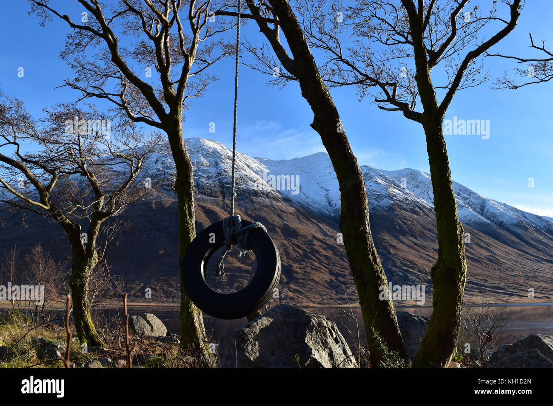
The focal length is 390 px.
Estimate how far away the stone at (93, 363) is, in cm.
633.6
